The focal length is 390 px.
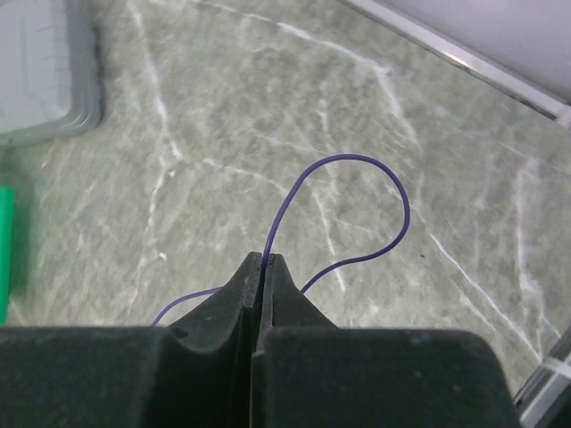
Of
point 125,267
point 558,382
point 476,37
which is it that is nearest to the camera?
point 558,382

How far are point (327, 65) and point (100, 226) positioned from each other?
0.801 feet

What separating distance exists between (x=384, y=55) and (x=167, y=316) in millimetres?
280

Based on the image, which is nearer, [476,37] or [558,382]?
[558,382]

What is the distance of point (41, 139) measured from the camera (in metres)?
0.352

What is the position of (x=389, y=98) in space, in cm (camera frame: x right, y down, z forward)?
(8.1, -9.1, 30.4)

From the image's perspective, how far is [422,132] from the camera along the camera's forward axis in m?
0.297

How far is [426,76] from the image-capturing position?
0.299 meters

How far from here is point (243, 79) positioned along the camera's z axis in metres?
0.329

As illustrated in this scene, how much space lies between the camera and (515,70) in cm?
31.2

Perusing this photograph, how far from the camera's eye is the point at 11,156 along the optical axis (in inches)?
14.62

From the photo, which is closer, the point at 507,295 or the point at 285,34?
the point at 507,295

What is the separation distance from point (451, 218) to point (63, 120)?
1.049 feet

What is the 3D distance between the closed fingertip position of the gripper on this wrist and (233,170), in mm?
188

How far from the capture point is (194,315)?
8.6cm

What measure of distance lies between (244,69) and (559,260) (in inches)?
11.12

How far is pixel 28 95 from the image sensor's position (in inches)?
12.38

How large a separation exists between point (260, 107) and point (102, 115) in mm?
152

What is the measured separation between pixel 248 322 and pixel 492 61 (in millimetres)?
322

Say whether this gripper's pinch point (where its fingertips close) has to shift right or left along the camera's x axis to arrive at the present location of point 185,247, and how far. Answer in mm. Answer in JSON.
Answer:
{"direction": "left", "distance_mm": 78}

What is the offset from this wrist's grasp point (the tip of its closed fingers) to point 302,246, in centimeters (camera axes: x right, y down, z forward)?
(2.2, 0.8, 16.1)

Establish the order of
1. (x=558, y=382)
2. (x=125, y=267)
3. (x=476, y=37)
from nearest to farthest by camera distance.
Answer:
(x=558, y=382) < (x=476, y=37) < (x=125, y=267)

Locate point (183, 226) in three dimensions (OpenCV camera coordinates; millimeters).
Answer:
(-88, 11, 331)

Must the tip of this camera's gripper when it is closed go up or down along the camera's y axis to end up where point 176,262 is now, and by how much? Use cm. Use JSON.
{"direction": "down", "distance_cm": 2.4}

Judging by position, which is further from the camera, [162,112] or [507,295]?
[162,112]

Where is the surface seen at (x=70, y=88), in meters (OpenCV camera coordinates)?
(-0.177, -0.103, 0.312)

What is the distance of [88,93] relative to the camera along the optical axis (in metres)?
0.330
